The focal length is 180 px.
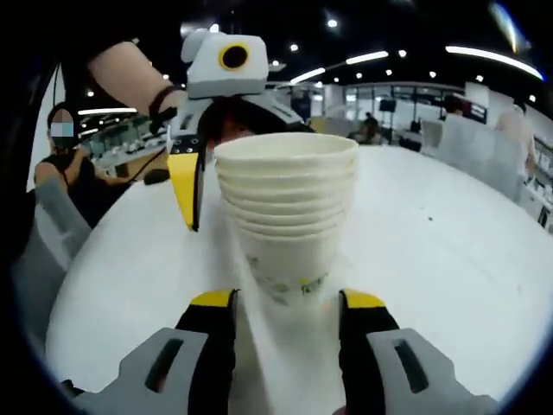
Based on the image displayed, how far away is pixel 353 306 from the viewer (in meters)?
0.085

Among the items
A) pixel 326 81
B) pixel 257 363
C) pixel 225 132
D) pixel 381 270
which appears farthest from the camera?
pixel 326 81

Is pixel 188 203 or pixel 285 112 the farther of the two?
pixel 285 112

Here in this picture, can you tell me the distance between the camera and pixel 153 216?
257mm

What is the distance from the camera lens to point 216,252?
186mm

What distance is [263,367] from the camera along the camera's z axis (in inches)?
3.35

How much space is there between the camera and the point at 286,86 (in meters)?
4.727

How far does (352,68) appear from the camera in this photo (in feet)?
12.923

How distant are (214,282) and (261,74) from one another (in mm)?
201

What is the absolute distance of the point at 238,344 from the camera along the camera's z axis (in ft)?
0.327

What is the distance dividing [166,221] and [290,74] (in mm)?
6081

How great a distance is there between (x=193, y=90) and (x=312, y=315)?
0.215m

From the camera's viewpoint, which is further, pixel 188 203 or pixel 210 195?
pixel 210 195

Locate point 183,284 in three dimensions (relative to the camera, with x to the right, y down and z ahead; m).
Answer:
(-0.097, 0.070, 0.145)

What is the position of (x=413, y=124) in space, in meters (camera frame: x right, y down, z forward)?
(3.037, -2.067, 3.239)

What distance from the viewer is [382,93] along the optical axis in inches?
149.80

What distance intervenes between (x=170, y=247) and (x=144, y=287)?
0.216ft

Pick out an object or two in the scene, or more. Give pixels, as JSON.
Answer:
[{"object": "white table", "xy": [449, 251]}, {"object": "seated person", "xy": [60, 164]}]
